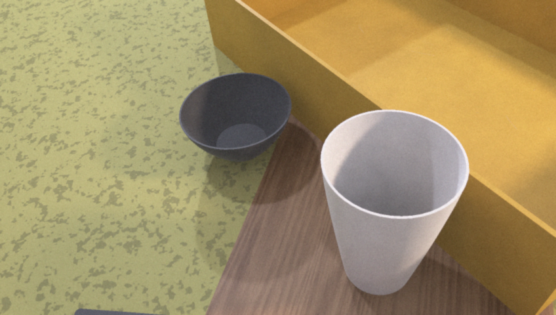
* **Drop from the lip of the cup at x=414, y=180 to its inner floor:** 108mm
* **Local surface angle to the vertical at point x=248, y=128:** 90 degrees
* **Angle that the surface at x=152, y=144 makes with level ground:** 0 degrees
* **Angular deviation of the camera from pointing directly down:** 42 degrees
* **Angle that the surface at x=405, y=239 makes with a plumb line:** 7 degrees
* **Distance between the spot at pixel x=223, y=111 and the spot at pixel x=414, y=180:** 196mm
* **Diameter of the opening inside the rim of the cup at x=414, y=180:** 73mm
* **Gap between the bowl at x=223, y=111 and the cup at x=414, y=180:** 83mm
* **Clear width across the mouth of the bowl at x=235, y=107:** 90mm
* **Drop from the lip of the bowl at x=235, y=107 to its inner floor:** 40mm
